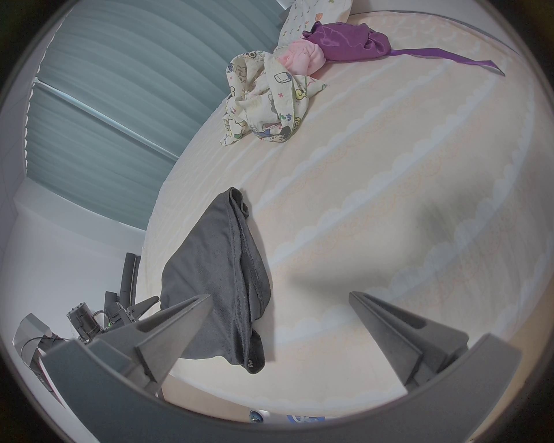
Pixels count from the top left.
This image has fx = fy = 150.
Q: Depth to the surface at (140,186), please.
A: 58.3in.
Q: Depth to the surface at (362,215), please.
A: 4.6in.
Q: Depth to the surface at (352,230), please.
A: 4.6in.
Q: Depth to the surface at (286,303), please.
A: 5.2in.
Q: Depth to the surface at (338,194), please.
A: 5.4in.
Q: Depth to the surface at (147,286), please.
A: 20.7in.
